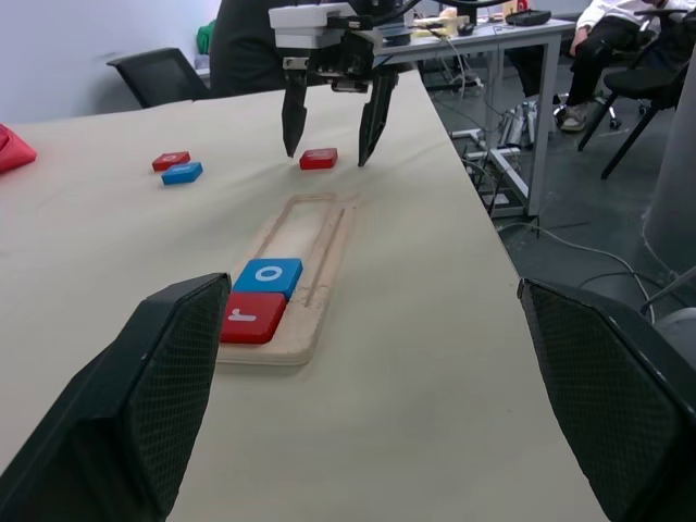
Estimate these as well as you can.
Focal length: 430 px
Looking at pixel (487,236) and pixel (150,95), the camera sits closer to pixel (487,236).
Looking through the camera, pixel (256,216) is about 31.2 centimetres away.
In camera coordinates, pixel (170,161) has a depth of 42.3 centimetres.
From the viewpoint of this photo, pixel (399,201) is 30.3 centimetres away.
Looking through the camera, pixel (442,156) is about 36.6 centimetres away.
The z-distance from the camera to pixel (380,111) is 34.7 centimetres.
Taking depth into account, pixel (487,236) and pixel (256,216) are 16.2 centimetres apart.
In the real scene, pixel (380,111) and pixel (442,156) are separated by 6.6 centimetres, point to point.
